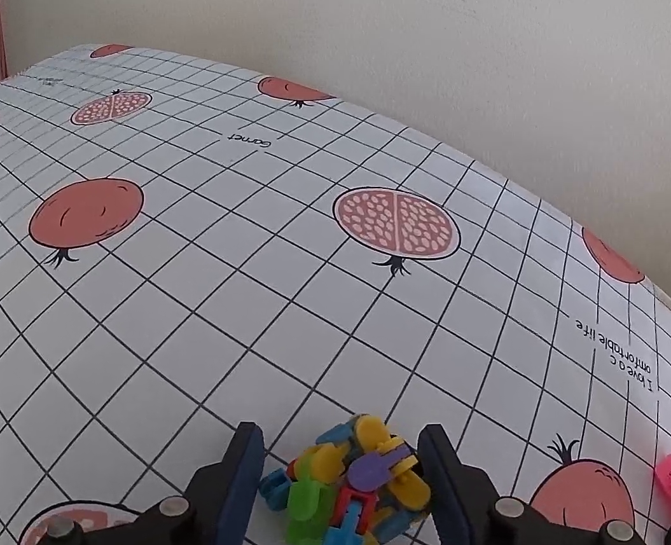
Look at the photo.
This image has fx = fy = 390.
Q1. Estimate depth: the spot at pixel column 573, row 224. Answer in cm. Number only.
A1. 25.5

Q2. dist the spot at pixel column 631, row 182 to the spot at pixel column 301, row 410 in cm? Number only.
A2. 34.7

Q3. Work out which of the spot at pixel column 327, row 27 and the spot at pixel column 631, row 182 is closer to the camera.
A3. spot at pixel column 631, row 182

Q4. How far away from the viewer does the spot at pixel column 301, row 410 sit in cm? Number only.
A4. 13.3

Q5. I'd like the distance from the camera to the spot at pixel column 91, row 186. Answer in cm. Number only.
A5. 20.0

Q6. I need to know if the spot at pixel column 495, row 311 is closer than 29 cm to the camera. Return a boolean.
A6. true

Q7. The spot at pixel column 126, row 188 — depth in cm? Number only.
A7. 20.2

